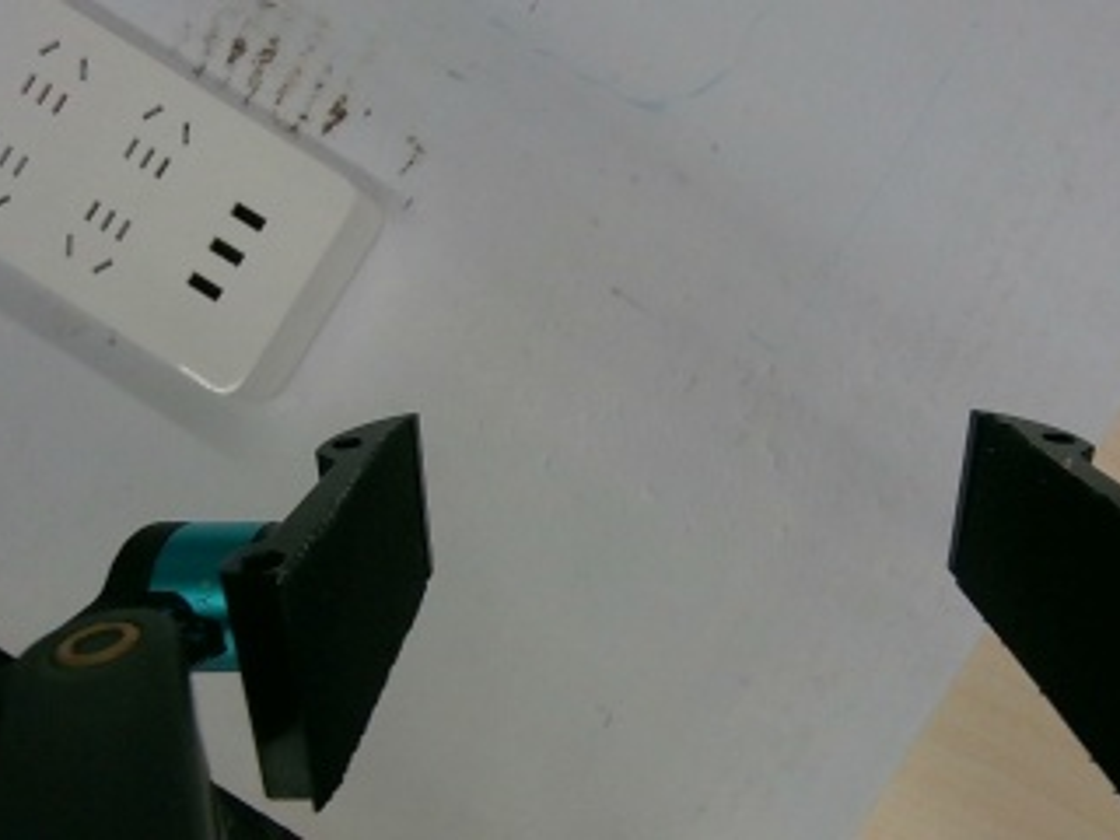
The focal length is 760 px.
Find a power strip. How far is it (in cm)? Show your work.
Location: (54, 148)
Edges: (37, 286), (156, 60)
Span in the image = √((156 - 37)² + (286 - 60)²) = 255 px
True span ≈ 8.7 cm
Distance = focal length · true span / span in the image = 760 · 8.7 / 255 = 25.9 cm
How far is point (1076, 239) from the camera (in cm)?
27.9
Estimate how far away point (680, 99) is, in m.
0.283
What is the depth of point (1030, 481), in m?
0.089
